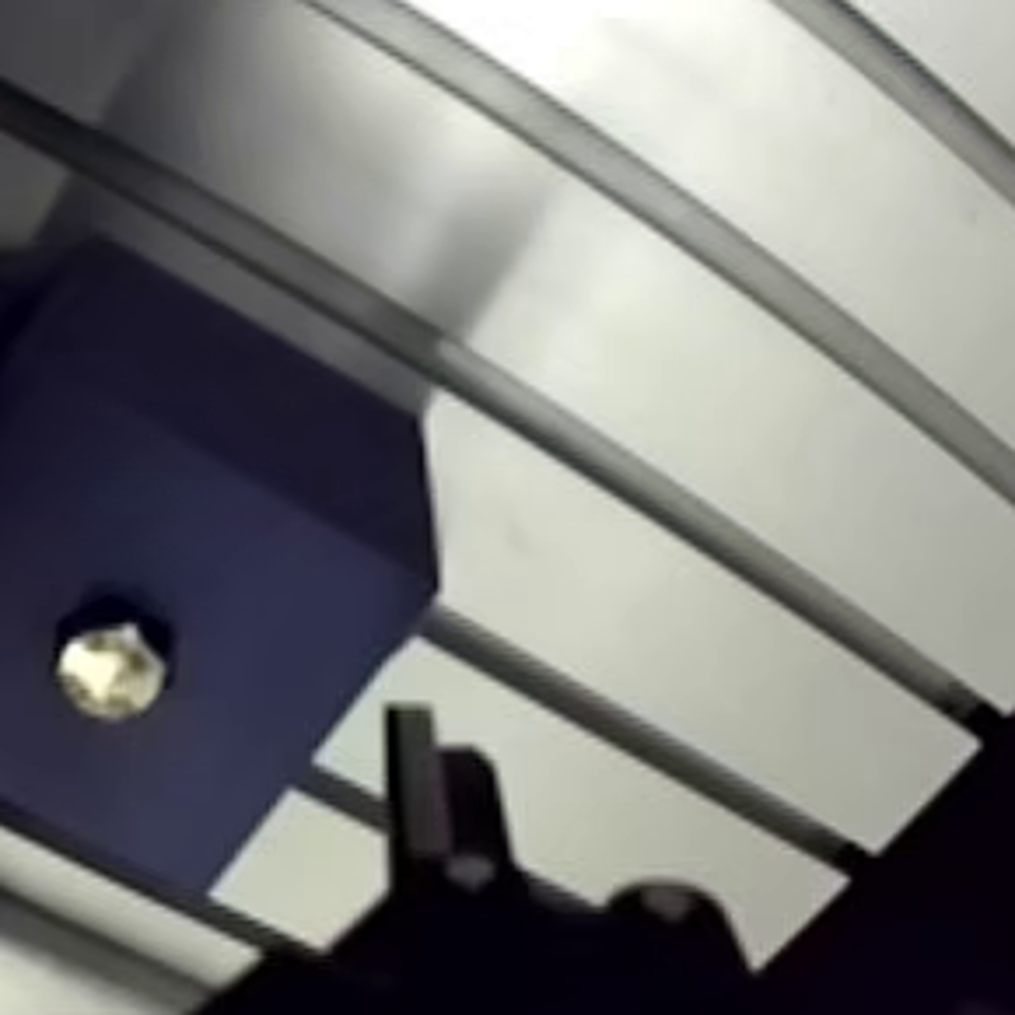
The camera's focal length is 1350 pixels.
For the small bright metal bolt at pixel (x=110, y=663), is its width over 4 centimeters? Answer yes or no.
No.

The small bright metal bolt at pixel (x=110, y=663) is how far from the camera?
Close to 8.1 inches.

